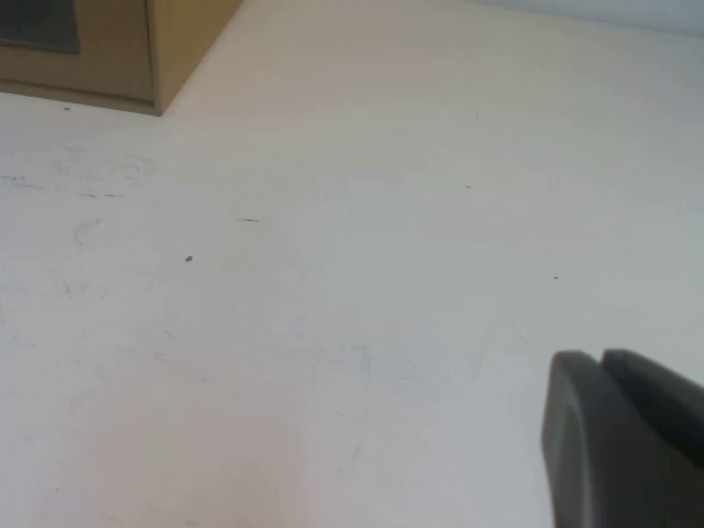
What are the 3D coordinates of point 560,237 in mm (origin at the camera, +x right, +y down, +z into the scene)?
(125, -20, 383)

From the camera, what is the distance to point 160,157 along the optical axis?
0.40 meters

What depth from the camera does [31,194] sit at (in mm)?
362

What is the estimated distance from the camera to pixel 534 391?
29.3 centimetres

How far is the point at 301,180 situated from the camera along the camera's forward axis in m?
0.40

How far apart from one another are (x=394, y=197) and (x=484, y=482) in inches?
7.49

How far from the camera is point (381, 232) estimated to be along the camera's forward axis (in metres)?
0.37

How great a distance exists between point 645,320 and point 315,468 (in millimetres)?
189

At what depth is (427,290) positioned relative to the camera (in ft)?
1.10

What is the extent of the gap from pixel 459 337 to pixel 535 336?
0.04 m

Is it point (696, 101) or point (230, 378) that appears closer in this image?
point (230, 378)

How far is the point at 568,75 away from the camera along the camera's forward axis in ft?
1.84

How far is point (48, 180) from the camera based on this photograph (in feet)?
1.22

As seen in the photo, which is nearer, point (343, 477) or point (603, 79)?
point (343, 477)

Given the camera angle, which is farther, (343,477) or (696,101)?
(696,101)

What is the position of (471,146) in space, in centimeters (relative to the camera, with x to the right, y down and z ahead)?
(8.7, -8.5, 45.3)

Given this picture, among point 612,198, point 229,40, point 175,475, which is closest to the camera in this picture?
point 175,475

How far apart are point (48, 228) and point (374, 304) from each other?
0.17 meters

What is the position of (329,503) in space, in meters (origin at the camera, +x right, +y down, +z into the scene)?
(-0.005, 0.084, 0.242)

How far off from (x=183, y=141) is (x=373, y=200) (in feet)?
0.42

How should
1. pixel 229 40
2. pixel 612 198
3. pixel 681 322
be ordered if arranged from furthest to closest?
1. pixel 229 40
2. pixel 612 198
3. pixel 681 322

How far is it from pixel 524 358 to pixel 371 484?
0.10 meters

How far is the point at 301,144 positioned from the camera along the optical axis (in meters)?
0.43
